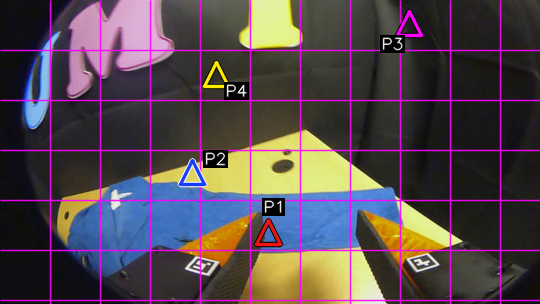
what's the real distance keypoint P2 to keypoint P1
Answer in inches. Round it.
11

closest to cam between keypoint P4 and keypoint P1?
keypoint P1

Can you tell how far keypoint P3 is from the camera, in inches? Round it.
14

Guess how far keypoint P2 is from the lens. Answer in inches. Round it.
19

